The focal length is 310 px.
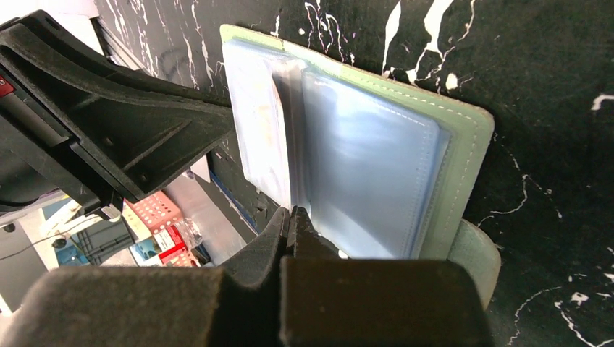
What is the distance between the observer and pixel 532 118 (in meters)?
0.08

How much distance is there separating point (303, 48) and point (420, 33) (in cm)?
5.8

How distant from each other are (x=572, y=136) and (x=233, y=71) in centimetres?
15.7

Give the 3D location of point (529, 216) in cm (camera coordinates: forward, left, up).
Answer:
(9.2, -6.5, -1.2)

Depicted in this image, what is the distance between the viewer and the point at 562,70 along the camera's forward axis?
72 mm

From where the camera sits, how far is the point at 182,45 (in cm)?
26.1

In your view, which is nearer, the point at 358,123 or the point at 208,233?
the point at 358,123

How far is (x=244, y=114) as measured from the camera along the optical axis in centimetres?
18.7

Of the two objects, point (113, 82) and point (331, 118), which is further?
point (113, 82)

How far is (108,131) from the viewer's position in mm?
172

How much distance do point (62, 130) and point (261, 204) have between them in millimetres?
153

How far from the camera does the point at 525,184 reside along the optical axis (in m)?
0.09

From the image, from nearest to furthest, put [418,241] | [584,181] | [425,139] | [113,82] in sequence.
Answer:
[584,181]
[425,139]
[418,241]
[113,82]

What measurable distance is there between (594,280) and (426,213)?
0.05 metres

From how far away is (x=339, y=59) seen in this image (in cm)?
12.6

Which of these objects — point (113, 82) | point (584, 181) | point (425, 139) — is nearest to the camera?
point (584, 181)

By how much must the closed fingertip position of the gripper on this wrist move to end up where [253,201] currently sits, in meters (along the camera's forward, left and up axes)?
(0.142, 0.042, -0.005)

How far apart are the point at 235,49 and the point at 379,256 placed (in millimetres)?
130

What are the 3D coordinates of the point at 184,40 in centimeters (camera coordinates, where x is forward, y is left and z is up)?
(25.3, 9.9, 11.0)

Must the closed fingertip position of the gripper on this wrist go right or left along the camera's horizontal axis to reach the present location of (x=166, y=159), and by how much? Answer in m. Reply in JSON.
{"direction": "left", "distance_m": 0.080}

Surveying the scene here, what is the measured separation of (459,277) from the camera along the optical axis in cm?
3.2

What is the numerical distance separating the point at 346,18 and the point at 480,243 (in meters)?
0.09

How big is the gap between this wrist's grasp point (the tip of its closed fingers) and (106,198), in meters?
0.11

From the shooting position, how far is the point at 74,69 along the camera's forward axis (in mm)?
151

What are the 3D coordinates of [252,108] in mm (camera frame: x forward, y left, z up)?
(177, 31, 38)

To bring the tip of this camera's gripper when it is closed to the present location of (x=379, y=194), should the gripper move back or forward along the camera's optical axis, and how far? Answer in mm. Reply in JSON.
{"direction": "back", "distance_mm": 23}
